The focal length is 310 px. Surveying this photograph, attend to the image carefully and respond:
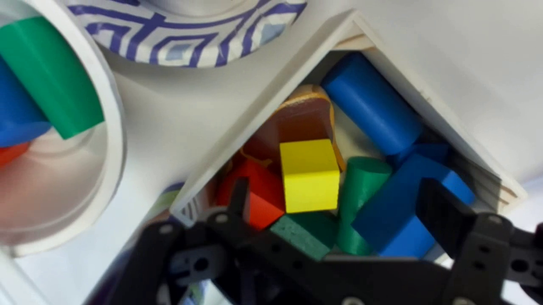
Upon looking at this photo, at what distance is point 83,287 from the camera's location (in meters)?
0.259

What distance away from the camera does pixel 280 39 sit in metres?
0.193

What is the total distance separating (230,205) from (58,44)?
0.418ft

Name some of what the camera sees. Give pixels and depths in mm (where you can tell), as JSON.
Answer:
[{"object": "plate", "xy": [186, 47], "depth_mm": 160}, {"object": "open pale wooden box", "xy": [263, 114]}, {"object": "red block", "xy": [263, 191], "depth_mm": 180}, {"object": "yellow cube", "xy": [311, 178], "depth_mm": 166}]

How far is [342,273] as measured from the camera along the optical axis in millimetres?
90

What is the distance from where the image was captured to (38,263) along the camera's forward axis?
0.822ft

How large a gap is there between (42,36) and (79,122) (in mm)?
46

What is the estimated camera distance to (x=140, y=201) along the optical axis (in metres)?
0.232

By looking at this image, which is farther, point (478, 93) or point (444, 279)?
point (478, 93)

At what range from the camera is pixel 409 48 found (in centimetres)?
19.5

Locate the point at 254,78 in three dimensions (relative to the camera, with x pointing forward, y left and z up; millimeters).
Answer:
(201, 13, 49)

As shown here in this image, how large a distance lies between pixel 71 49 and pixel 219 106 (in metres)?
0.087

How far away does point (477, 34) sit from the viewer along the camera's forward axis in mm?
192

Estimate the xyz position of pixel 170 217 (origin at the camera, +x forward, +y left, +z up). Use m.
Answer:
(0.175, 0.058, -0.036)

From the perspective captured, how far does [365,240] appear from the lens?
0.602 feet

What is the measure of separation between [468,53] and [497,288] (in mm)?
169

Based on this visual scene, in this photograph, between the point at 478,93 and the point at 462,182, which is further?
the point at 478,93
